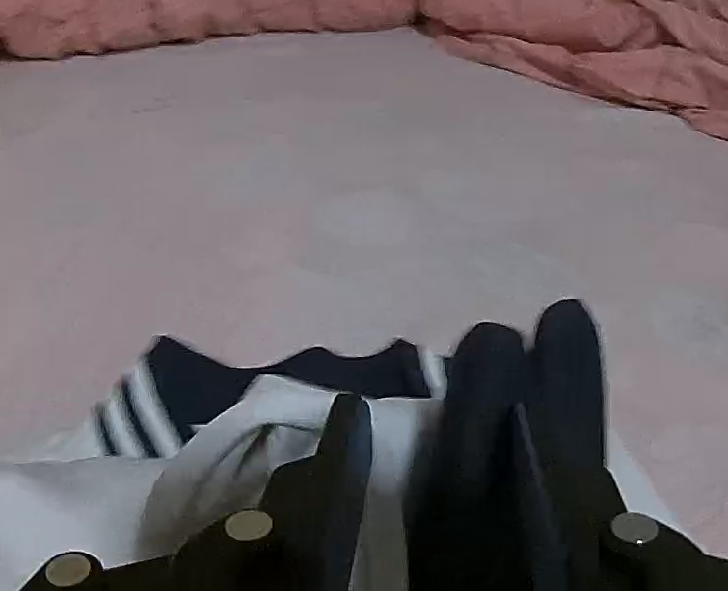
Find the real distance, not the image one, between the spot at pixel column 332, row 510 and the spot at pixel column 127, row 459. Answer in a sentence.
From the spot at pixel column 332, row 510 to the spot at pixel column 127, row 459 it is 161mm.
Depth estimate for the spot at pixel column 542, row 520, please. Answer in a sentence.
Measured from the camera, the spot at pixel column 542, row 520 is 86mm away.
Need depth of the spot at pixel column 157, row 60 from the camera. Answer in a sentence.
The distance between the lens and the spot at pixel column 157, row 60 is 673mm.
At what distance from the camera does the spot at pixel column 300, row 181 appear? Answer in a sentence.
The spot at pixel column 300, row 181 appears at a camera distance of 455mm.
What's the length of the vector from the spot at pixel column 300, row 181 to the spot at pixel column 665, row 452? Answer in a sentence.
The Euclidean distance from the spot at pixel column 300, row 181 to the spot at pixel column 665, row 452 measures 319mm.
How far is the spot at pixel column 665, row 452 beyond the spot at pixel column 332, row 510 as seen from the camera? Answer in a sentence.
Along the optical axis, the spot at pixel column 665, row 452 is offset behind the spot at pixel column 332, row 510 by 182mm.
